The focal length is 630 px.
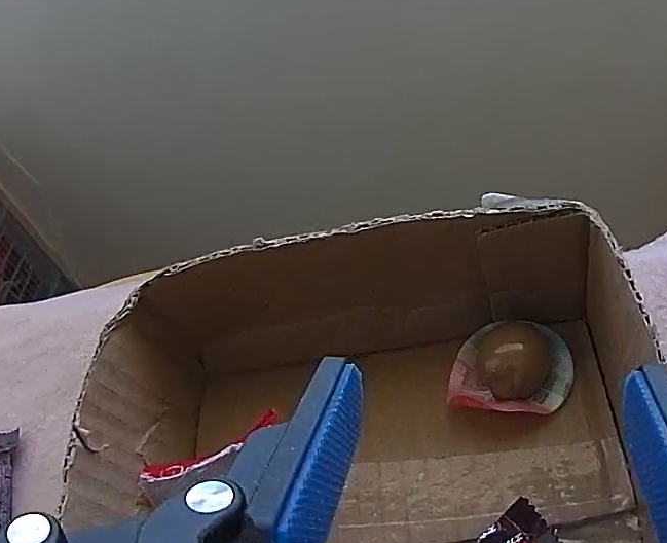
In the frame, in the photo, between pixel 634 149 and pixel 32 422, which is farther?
pixel 634 149

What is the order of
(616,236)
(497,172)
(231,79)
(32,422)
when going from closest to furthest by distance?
(32,422)
(231,79)
(497,172)
(616,236)

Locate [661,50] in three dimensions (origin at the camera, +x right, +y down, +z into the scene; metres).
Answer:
(0.334, -0.230, 0.567)

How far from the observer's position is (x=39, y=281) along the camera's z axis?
98.9cm

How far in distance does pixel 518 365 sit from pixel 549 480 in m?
0.040

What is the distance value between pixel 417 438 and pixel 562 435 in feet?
0.164

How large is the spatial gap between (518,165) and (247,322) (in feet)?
1.857

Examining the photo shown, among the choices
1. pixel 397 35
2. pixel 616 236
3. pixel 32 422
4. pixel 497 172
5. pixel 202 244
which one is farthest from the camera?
pixel 202 244

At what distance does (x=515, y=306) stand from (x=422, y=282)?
35mm

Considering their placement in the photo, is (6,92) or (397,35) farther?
(6,92)

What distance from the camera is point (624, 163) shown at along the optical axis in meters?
0.698

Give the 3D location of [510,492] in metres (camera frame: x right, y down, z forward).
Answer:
(0.054, 0.073, 0.192)

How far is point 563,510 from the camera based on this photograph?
18.2cm

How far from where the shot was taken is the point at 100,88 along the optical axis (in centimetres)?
69.9

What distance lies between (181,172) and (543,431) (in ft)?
2.215

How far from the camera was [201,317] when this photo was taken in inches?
9.14

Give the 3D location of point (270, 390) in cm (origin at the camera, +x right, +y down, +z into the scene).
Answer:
(-2.6, 4.6, 24.7)

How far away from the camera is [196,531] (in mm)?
79

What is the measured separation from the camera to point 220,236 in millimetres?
889

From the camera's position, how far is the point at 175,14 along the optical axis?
609 mm

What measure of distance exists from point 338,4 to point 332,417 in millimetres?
551

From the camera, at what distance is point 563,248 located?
19.1 centimetres

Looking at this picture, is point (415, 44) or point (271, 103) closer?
point (415, 44)
